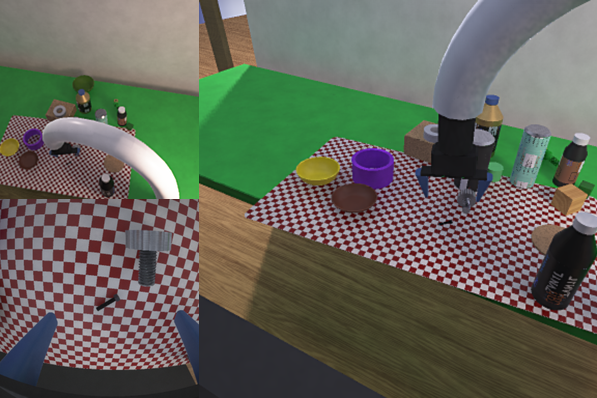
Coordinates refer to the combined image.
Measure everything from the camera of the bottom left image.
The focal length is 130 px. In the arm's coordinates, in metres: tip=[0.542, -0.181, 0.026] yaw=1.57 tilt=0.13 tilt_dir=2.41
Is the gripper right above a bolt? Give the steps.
Bolt: pixel (108, 302)
Spot straight below the gripper: (110, 287)
Gap right in the picture ≈ -0.004 m
Gap up in the picture ≈ -0.014 m
Picture right, in the arm's axes = (cos(yaw), sin(yaw)) = (cos(1.57), sin(1.57)) = (0.001, 1.000)
Picture up, in the arm's axes = (-sin(yaw), cos(yaw)) = (-1.000, 0.001)
Move = gap right × picture right + gap up × picture up = -0.004 × (0.001, 1.000) + (-0.014) × (-1.000, 0.001) = (0.014, -0.004) m
New position = tip + move = (0.542, -0.181) + (0.014, -0.004) = (0.556, -0.185) m
Distance to move = √(0.014² + (-0.004)²) = 0.015 m
Lined up (within 0.02 m)? 0.015 < 0.02, so yes
